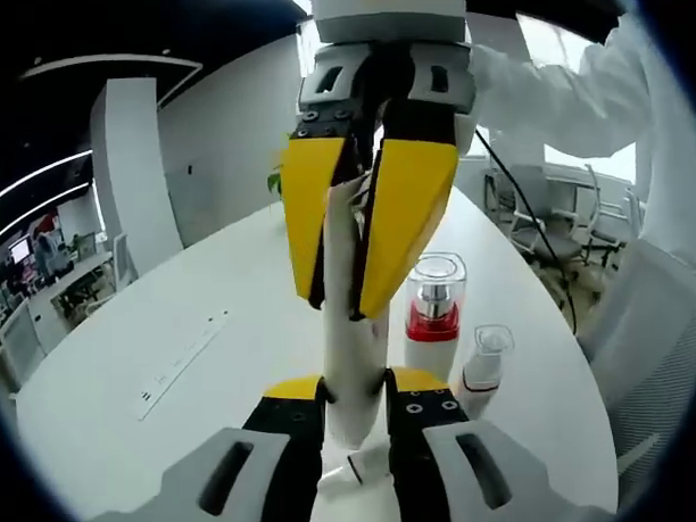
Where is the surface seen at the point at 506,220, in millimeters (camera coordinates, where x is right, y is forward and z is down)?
(1320, 1668, -338)

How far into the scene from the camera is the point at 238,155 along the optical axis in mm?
2462

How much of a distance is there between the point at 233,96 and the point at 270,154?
98.0cm

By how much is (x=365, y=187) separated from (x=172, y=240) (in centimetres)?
311.9

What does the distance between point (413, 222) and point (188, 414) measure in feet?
1.10

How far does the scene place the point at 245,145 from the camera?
2.40 metres

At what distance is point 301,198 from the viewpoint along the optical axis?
0.06 m

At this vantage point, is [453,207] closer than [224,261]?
No

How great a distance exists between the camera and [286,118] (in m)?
2.21

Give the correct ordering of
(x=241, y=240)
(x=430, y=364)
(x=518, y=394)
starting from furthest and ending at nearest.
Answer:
(x=241, y=240) → (x=518, y=394) → (x=430, y=364)

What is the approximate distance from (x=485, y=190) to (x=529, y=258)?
875 mm

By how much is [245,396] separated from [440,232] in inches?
24.27

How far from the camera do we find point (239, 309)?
424 mm

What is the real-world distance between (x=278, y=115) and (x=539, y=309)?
9.040ft

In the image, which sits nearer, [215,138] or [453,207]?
[453,207]

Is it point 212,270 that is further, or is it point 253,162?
point 253,162

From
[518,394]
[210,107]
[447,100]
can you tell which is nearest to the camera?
[447,100]

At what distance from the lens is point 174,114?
2.35 metres

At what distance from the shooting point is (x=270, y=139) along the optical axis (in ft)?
7.65

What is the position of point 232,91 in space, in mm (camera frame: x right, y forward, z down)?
(-1405, 2137, -2057)

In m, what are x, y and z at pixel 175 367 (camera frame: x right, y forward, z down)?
(-0.273, 0.281, 0.170)

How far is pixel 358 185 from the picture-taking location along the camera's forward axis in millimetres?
62

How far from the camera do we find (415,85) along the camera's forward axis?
0.227 ft
